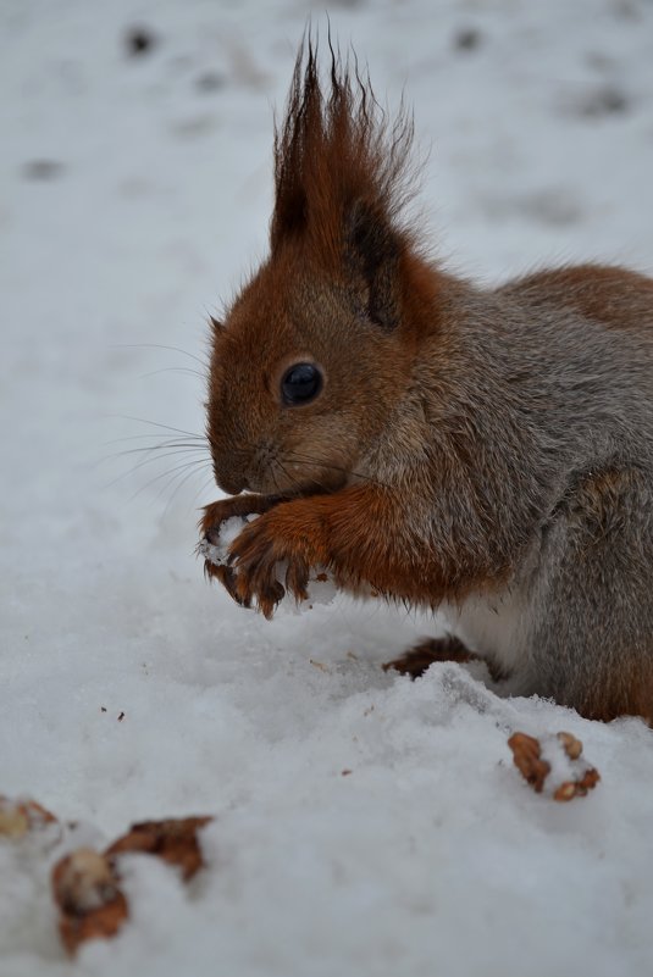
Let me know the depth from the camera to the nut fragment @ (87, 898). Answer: The nut fragment @ (87, 898) sits about 309 mm away.
